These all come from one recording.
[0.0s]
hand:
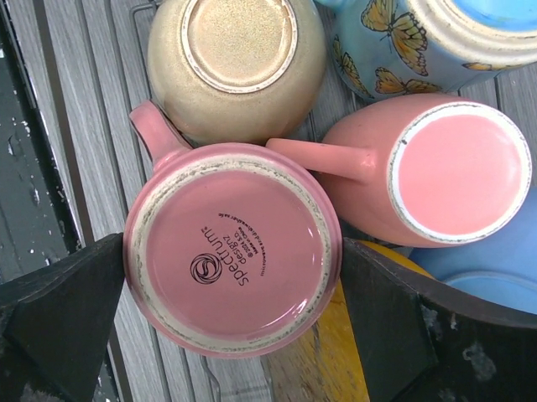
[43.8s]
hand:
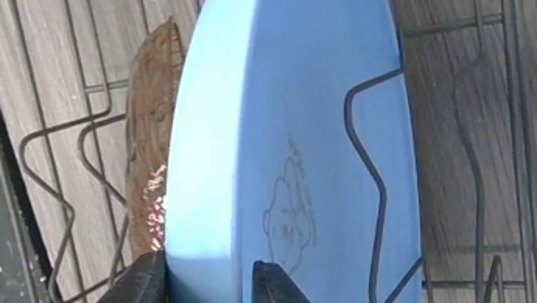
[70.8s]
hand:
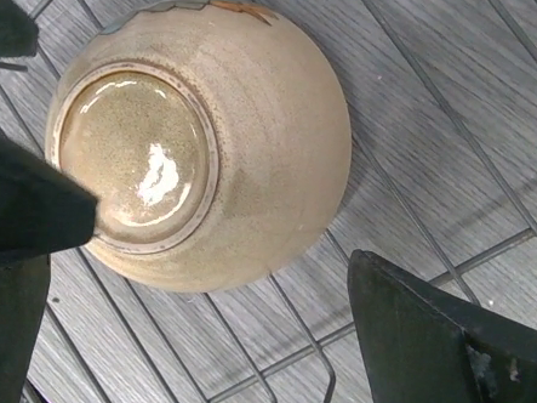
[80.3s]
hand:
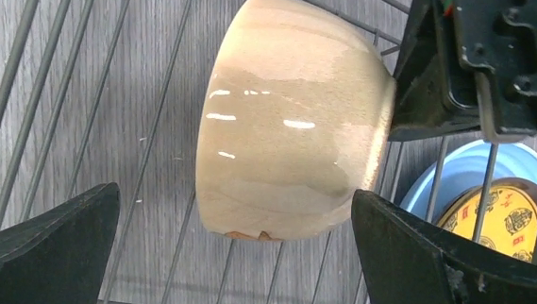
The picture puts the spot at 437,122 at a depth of 13.4 centimetres.
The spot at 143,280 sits 22.7 centimetres from the camera.
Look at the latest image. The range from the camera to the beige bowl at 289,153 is 14.8 centimetres.
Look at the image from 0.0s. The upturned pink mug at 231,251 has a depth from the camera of 13.4 centimetres.
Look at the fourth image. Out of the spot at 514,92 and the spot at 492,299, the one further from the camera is the spot at 514,92.
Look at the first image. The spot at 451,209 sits 15.2 centimetres from the camera.
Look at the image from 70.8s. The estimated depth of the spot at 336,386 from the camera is 24.2 centimetres.
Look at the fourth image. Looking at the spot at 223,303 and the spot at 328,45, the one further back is the spot at 223,303.
